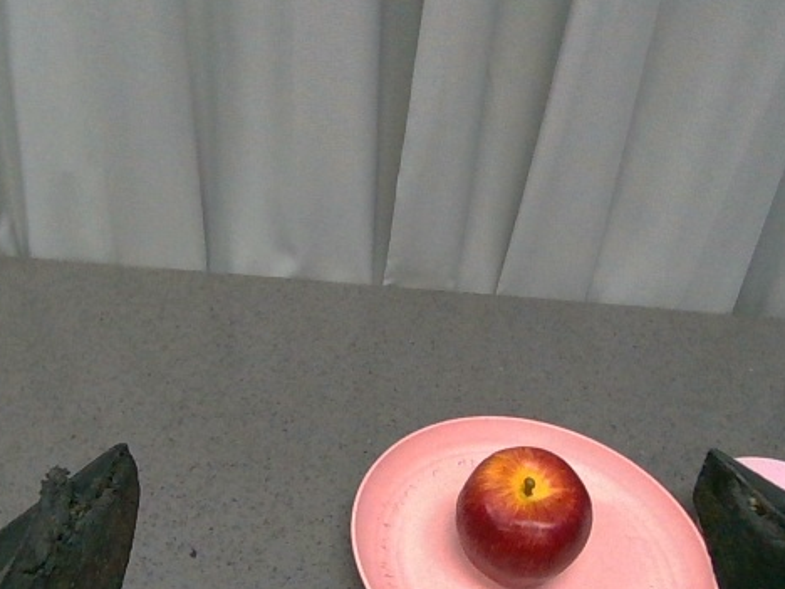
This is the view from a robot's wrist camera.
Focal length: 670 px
Someone directly behind the camera, looking where it looks, wants to face the apple. Should they turn right or left?
Answer:
right
Splitting the photo down the middle, which half would be safe to throw away if the apple is needed, left or right?
Answer:
left
